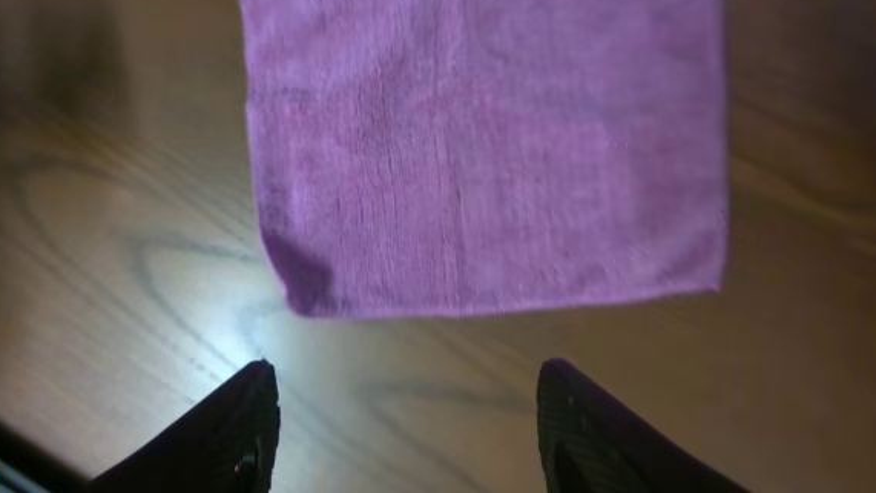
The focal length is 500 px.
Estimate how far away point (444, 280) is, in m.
0.319
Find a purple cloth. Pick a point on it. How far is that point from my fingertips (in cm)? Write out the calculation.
Where the fingertips would meet: pixel (401, 397), depth ≈ 9.5 cm
Purple cloth: pixel (487, 102), depth ≈ 31.8 cm
Ahead = object depth - fingertip depth = 31.8 - 9.5 = 22.3 cm
Right of the fingertips ≈ 5.4 cm
Down from the fingertips ≈ -10.6 cm
Total distance = sqrt(ahead^2 + right^2 + down^2) = sqrt(22.3^2 + 5.4^2 + (-10.6)^2) = 25.3 cm
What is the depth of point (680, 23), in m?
0.305
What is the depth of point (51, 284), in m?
0.353
